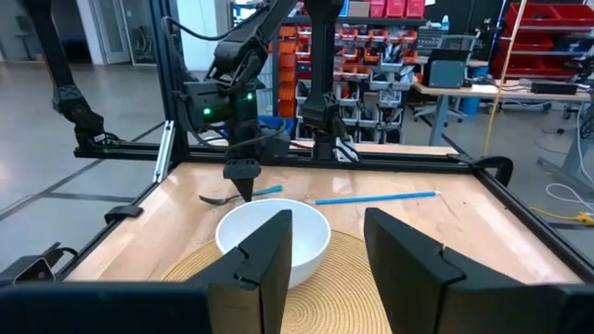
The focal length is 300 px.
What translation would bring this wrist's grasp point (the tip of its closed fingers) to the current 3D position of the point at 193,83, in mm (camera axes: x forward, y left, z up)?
(332, 166, 143)

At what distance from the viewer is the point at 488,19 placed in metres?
3.610

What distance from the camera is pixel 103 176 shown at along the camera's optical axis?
2357 mm

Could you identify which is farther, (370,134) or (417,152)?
(370,134)

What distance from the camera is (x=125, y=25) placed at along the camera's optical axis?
217.01 inches

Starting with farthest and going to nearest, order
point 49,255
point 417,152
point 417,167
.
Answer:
point 417,152, point 417,167, point 49,255

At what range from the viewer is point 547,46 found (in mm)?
3731

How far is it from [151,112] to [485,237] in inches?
157.56

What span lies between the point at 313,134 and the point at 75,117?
0.560m

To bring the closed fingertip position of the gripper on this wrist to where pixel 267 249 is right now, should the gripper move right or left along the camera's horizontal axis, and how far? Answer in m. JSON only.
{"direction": "left", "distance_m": 0.018}

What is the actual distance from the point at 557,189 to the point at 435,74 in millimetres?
1383

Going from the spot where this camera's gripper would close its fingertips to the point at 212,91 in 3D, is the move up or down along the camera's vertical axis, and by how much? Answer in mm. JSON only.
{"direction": "up", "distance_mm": 136}

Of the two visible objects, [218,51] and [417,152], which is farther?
[417,152]

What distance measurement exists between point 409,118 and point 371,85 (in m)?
1.890

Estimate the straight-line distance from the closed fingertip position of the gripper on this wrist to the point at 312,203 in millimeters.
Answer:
486

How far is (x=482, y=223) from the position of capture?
1.764ft

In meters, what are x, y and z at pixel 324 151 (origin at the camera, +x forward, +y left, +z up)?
(0.728, -0.062, 0.039)

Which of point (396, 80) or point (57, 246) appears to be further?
point (396, 80)

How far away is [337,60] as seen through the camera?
2.179 meters

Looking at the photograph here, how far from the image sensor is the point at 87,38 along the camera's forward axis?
5380 millimetres

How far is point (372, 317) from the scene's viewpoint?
14.08 inches

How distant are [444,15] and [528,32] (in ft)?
3.689

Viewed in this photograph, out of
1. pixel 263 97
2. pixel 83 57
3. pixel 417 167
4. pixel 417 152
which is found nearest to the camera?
pixel 417 167

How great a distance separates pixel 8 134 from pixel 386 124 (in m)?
3.876

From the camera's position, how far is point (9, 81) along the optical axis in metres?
5.012

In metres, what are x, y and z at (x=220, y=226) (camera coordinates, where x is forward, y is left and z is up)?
(0.405, 0.106, -0.080)

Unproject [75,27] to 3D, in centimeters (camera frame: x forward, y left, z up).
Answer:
(544.4, 411.1, 258.9)
